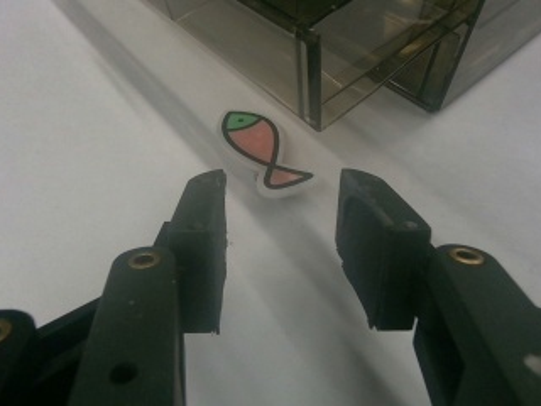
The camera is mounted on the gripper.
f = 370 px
Is the camera more than 0.05 metres away from point (376, 46)? (Y/N) Y.
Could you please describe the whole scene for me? Two dark gripper jaws reach in from the bottom of the view over a plain white surface. Just beyond them lies a small fish-shaped cutout with a green head, a pinkish-red body and a black outline. Behind it, at the top, are some see-through, smoky-tinted containers.
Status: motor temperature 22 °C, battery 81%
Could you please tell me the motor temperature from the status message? 22 °C
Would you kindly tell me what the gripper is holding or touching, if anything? The gripper's jaws are open and aren't holding anything.
How far does the camera sit from the fish sticker at (266, 151) (m)? Answer in a sentence. Judging by eye, the fish sticker at (266, 151) is 0.137 metres from the camera.
